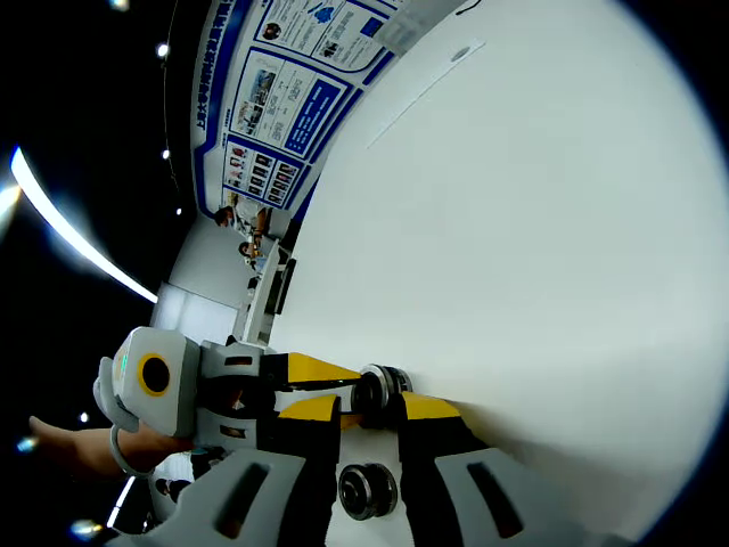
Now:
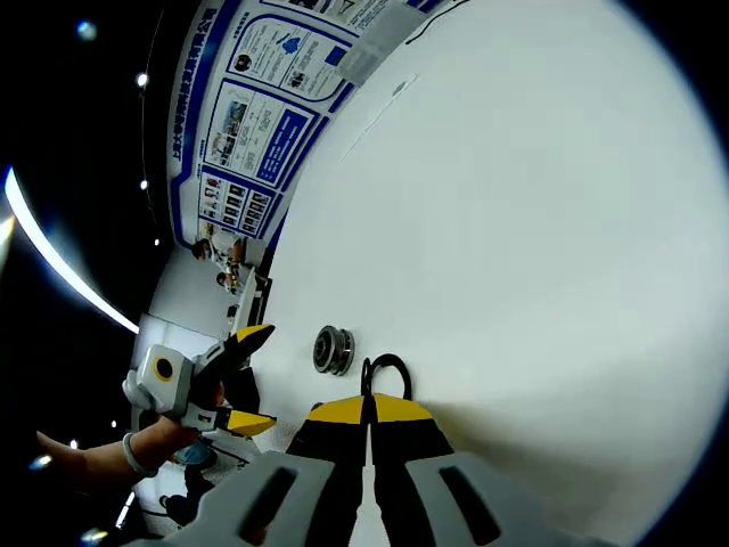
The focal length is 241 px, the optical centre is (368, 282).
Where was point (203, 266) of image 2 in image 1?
[226, 234]
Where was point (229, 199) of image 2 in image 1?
[255, 169]
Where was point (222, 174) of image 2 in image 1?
[248, 144]
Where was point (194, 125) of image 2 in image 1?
[219, 94]
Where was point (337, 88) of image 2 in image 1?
[374, 59]
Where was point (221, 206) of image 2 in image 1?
[247, 176]
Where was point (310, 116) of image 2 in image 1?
[343, 88]
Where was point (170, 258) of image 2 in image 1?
[192, 226]
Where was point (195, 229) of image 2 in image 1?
[219, 199]
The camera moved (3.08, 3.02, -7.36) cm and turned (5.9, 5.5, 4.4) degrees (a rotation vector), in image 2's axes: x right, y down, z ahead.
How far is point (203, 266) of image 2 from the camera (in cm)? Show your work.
In image 1: (226, 234)
Lens distortion: too large to triangulate
Estimated depth: about 365.5 cm
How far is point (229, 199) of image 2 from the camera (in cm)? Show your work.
In image 1: (255, 169)
Lens distortion: too large to triangulate
Estimated depth: about 270.9 cm
